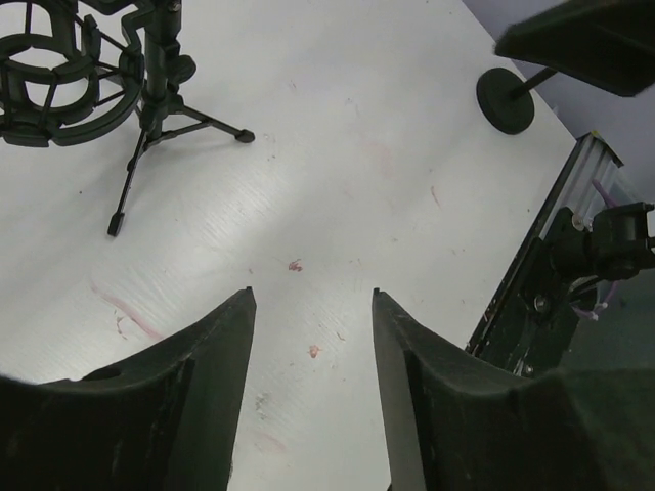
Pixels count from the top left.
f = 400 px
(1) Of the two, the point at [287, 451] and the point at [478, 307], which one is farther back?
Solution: The more distant is the point at [478, 307].
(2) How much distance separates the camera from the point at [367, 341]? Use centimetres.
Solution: About 45.7 cm from the camera.
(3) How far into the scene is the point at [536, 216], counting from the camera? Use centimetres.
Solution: Roughly 63.4 cm.
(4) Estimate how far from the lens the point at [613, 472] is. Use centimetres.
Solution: The depth is 3.0 cm.
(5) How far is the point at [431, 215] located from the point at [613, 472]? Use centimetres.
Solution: Estimated: 52.7 cm.
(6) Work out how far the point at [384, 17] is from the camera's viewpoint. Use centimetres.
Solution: It's roughly 59.0 cm from the lens.
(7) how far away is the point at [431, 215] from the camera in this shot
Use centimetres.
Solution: Roughly 54.0 cm from the viewpoint.
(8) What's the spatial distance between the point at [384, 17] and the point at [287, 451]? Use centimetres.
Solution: The distance is about 59.1 cm.
